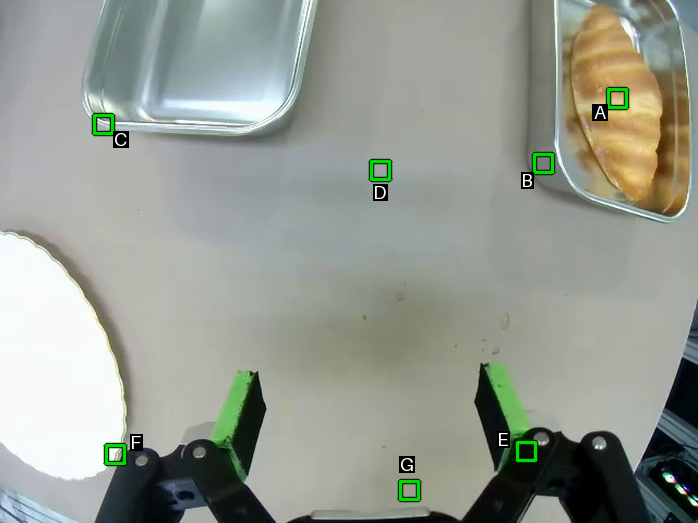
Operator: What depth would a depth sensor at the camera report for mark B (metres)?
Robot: Close to 0.211 m.
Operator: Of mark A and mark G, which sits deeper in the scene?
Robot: Mark G is further away.
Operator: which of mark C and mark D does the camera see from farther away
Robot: Mark D is further away.
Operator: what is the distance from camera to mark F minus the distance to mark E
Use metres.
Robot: Mark F sits 0.161 m further back.
